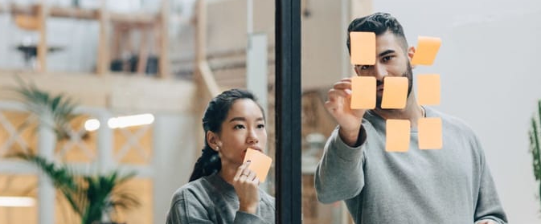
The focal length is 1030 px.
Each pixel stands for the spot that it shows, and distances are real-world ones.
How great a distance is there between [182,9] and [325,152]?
101 cm

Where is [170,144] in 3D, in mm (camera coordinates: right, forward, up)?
(-340, 3508, -109)

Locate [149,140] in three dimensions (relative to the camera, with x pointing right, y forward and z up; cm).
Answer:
(-45, 383, -10)

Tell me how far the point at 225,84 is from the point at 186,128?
21 cm

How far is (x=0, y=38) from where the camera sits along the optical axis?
4388 millimetres

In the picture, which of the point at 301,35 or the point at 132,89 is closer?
the point at 301,35

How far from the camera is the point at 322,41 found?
10.9 feet

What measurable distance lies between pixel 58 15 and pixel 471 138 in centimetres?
198

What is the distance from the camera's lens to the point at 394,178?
3368mm

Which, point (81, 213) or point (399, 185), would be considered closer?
point (399, 185)

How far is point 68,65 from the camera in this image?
4369 millimetres

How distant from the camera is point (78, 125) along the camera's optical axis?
418 cm

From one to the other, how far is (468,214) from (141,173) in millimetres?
1213

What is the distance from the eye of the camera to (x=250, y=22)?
3387mm

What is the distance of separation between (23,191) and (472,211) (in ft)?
5.87

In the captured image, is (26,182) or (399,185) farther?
(26,182)

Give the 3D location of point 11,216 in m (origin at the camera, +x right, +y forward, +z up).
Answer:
(-1.01, 4.04, -0.41)

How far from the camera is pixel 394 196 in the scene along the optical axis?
3367 mm

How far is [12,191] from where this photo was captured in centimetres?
412

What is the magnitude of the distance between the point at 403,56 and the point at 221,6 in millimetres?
697

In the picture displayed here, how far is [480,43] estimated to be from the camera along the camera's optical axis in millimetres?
3586
